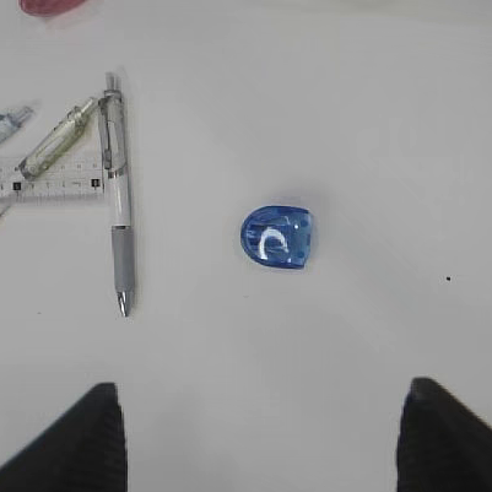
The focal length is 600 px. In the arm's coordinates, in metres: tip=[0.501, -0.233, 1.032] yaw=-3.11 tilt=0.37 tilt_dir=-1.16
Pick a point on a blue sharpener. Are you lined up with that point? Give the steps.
Blue sharpener: at (279, 238)
Going straight down, the gripper lands at: (308, 279)
Gap right in the image: about -0.016 m
Gap up in the image: about 0.025 m
Image right, in the arm's axes = (cos(yaw), sin(yaw)) = (cos(-3.11), sin(-3.11)) = (-1.000, -0.032)
Image up, in the arm's axes = (-sin(yaw), cos(yaw)) = (0.032, -1.000)
Move = gap right * image right + gap up * image up = -0.016 * (-1.000, -0.032) + 0.025 * (0.032, -1.000) = (0.017, -0.024) m
Goal = tip + move = (0.501, -0.233) + (0.017, -0.024) = (0.518, -0.257) m
Distance to move = sqrt(0.017^2 + (-0.024)^2) = 0.029 m
Lined up (within 0.02 m)? 0.029 >= 0.02, so no
